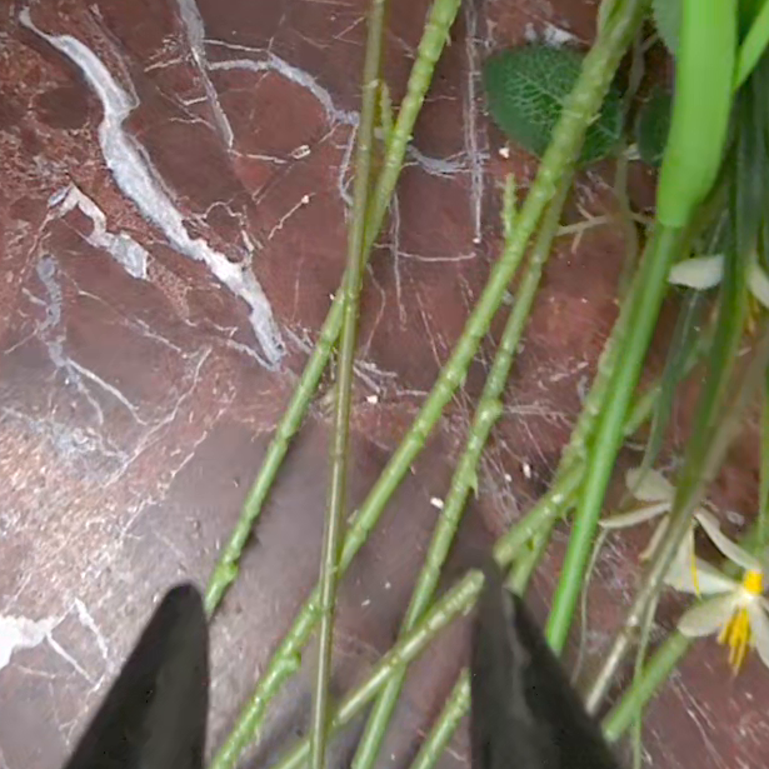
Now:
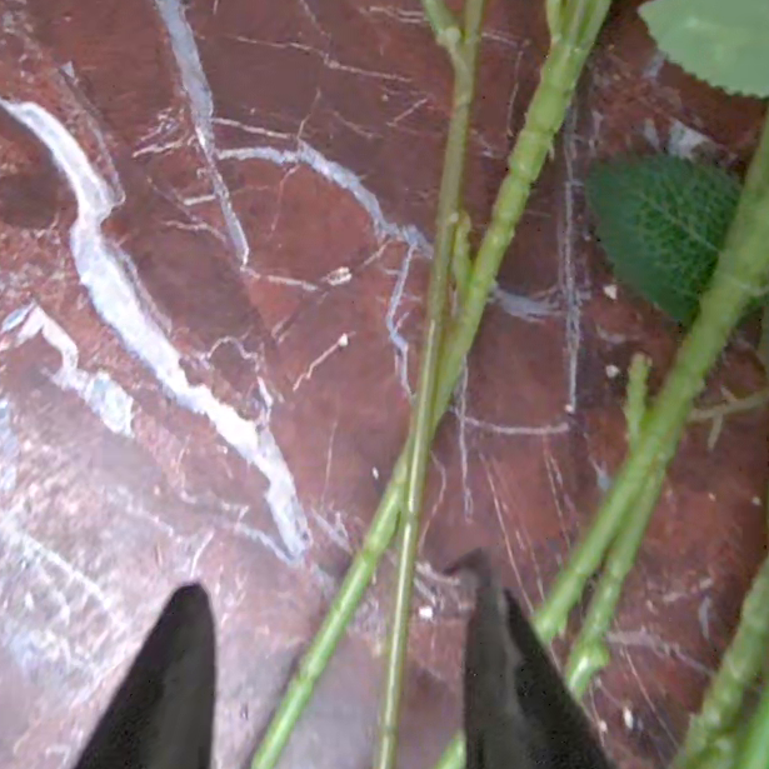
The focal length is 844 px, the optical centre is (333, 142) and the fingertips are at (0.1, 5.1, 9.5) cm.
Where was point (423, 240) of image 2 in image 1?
[363, 121]
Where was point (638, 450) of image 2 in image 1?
[511, 245]
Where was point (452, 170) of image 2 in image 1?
[372, 53]
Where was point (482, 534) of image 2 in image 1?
[413, 338]
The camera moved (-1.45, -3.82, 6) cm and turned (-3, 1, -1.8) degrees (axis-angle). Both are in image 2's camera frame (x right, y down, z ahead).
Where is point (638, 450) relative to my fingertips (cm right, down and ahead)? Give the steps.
In image 1: (511, 245)
Lens distortion: small
Without the rotation = (511, 245) rotated by (3, -1, 1.8) degrees = (492, 205)
Shift in y = 205 − 450 = -245 px
Pixels from centre = 205 − 142 = 63 px
Depth = (focal length × move down − pixels from centre × move ahead) / shift = (844 × (-3.82) − 63 × 6) / (-245) = (-3224.08 − 378) / (-245) = -3602.08 / (-245) = 14.7 cm
Right of the camera ≈ 5.3 cm
Down from the camera ≈ 5.0 cm
From the fingertips = (right, down, depth) − fingertips = (5.3, 5.0, 14.7) − (0.1, 5.1, 9.5) = (5.2, -0.1, 5.2) cm
If I closed now, would that point be between the fingertips? no
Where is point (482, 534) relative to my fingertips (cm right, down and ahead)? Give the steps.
In image 1: (413, 338)
Lens distortion: small
Without the rotation = (413, 338) rotated by (3, -1, 1.8) degrees = (392, 294)
Shift in y = 294 − 534 = -240 px
Pixels from centre = 294 − 142 = 152 px
Depth = (focal length × move down − pixels from centre × move ahead) / shift = (844 × (-3.82) − 152 × 6) / (-240) = (-3224.08 − 912) / (-240) = -4136.08 / (-240) = 17.2 cm
Right of the camera ≈ 3.0 cm
Down from the camera ≈ 7.5 cm
From the fingertips = (right, down, depth) − fingertips = (3.0, 7.5, 17.2) − (0.1, 5.1, 9.5) = (2.9, 2.4, 7.7) cm
If I closed now, would that point be between the fingertips? no
